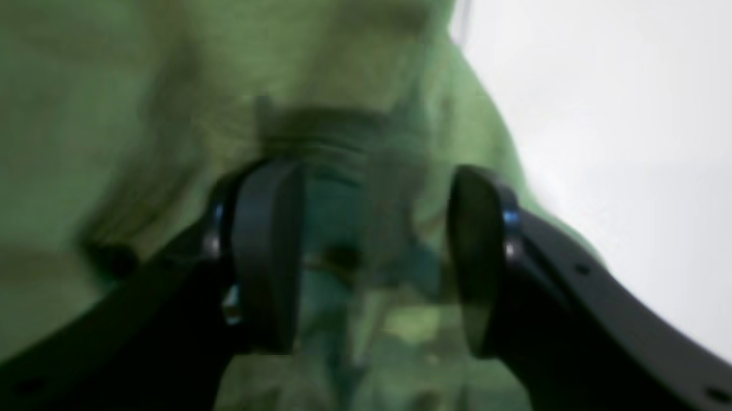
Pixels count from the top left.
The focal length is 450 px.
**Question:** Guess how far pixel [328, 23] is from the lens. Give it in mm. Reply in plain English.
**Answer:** From where the picture was taken, pixel [328, 23] is about 105 millimetres away.

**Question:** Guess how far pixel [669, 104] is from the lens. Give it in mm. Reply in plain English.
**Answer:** From the lens, pixel [669, 104] is about 122 millimetres away.

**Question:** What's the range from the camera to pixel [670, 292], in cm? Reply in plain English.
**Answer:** Pixel [670, 292] has a depth from the camera of 14.0 centimetres.

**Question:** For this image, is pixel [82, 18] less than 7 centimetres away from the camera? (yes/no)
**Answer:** No

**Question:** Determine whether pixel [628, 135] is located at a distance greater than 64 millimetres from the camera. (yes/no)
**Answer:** Yes

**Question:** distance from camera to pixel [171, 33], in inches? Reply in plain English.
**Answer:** Pixel [171, 33] lies at roughly 4.2 inches from the camera.

